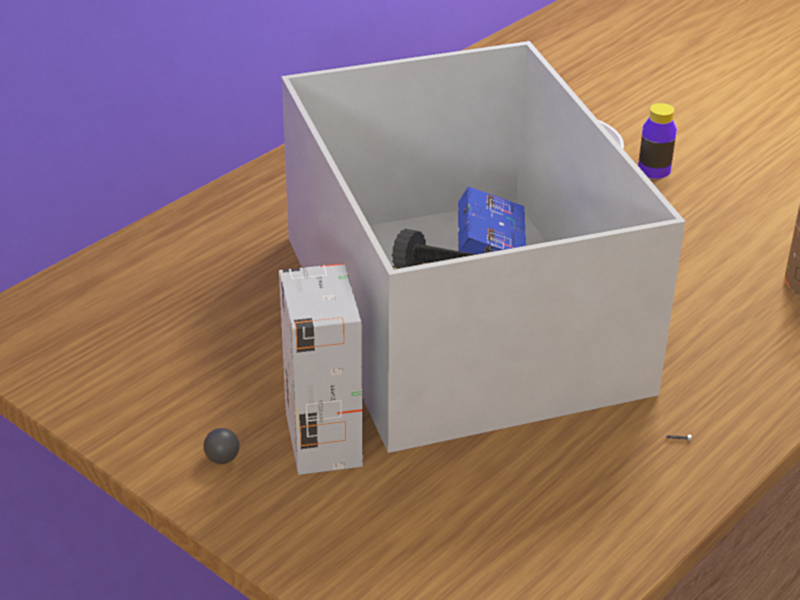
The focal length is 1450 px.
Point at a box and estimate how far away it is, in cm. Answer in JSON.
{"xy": [322, 367], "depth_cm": 135.8}
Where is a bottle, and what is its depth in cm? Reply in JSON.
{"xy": [658, 142], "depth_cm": 185.2}
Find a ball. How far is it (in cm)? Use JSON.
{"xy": [221, 446], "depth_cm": 142.2}
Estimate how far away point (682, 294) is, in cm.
168.1
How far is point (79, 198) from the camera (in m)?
1.705
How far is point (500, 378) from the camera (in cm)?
145.0
